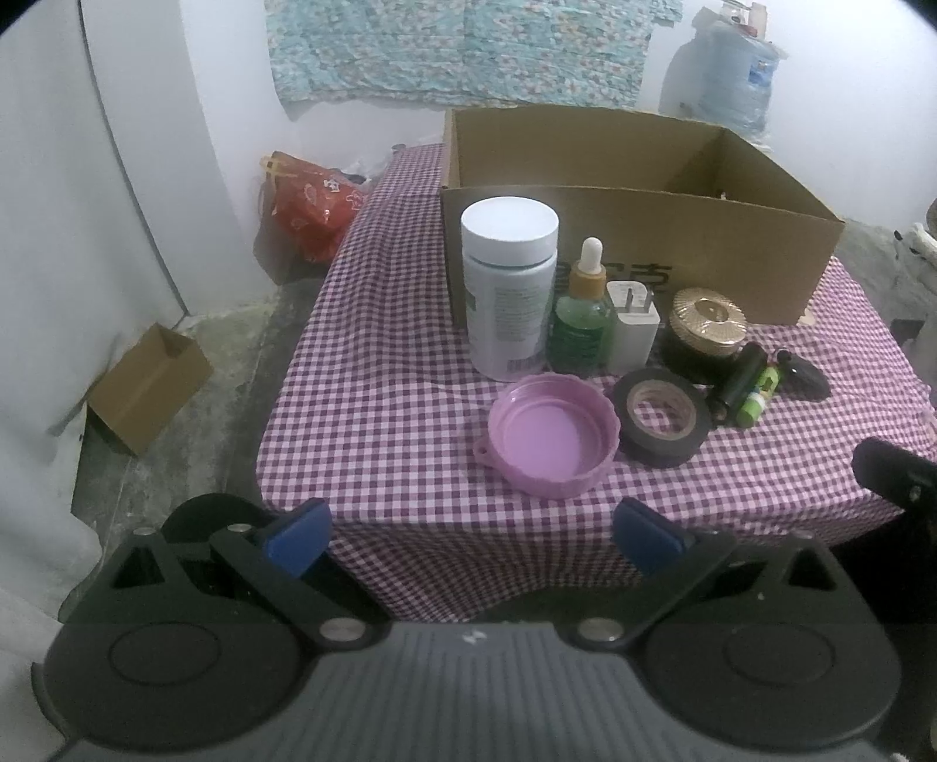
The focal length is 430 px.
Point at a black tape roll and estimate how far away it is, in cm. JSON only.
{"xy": [662, 417], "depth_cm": 24.9}
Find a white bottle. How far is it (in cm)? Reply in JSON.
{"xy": [508, 287], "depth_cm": 22.1}
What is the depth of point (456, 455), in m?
0.241
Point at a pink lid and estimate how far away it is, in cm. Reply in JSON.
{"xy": [550, 436], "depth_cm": 23.7}
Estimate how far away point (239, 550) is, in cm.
7.9
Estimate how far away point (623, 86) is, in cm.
118.0
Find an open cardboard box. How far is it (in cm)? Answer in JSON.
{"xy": [638, 235], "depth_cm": 24.7}
